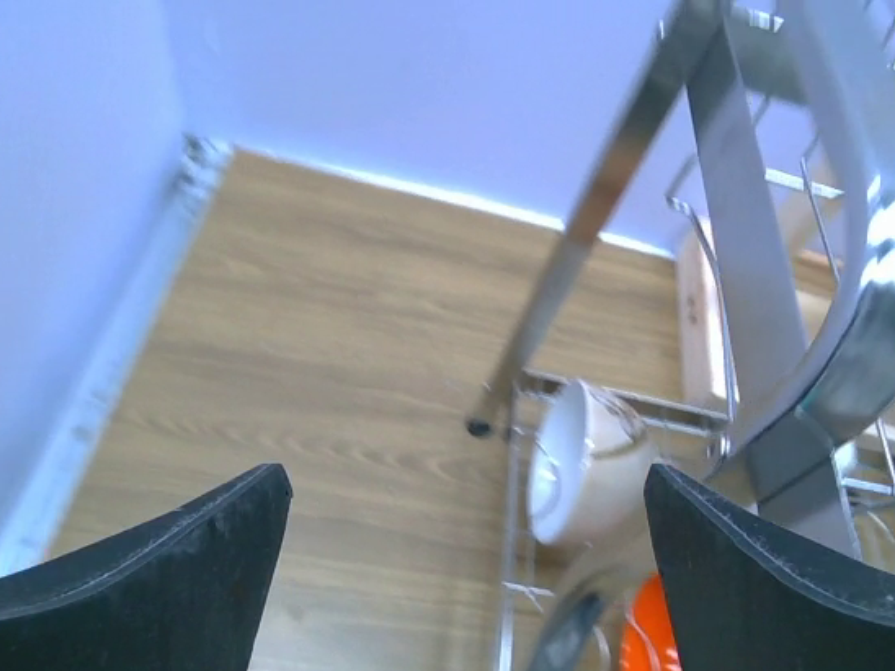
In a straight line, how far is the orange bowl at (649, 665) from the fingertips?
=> 13.5 inches away.
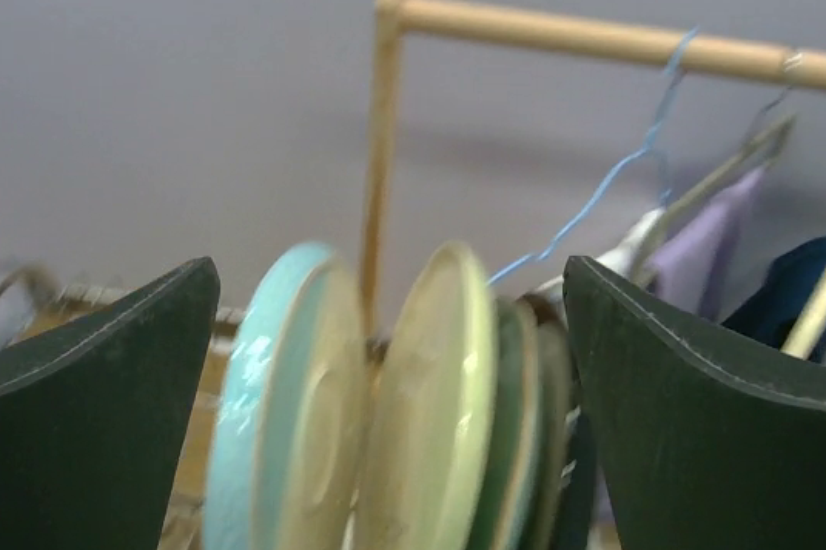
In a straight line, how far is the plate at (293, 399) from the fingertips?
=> 4.8 inches away.
